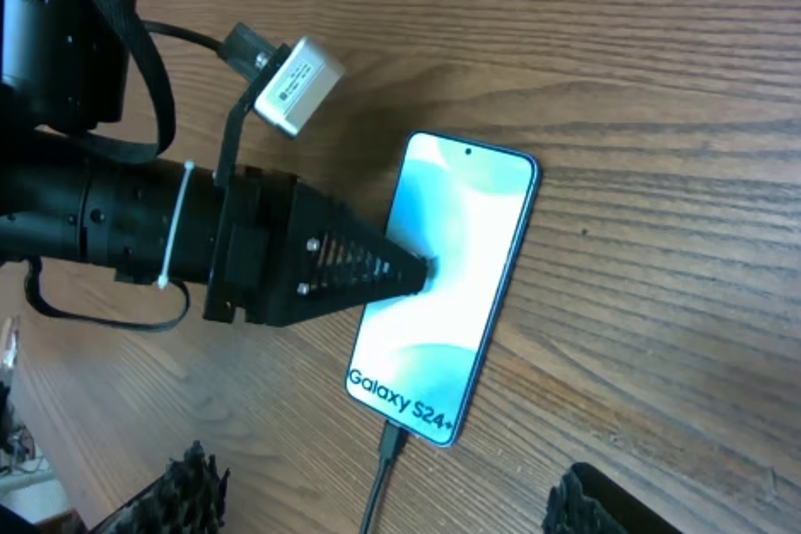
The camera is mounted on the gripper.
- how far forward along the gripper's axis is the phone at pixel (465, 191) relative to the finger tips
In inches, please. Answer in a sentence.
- The fingertips would draw even with the phone at pixel (465, 191) after a forward move of 8.3 in.
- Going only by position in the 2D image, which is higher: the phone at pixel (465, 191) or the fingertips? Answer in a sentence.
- In the 2D image, the phone at pixel (465, 191) appears higher than the fingertips.
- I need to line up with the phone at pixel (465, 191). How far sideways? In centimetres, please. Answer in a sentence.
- Laterally, the phone at pixel (465, 191) lies away from the gripper tips by 3.1 cm to the right.
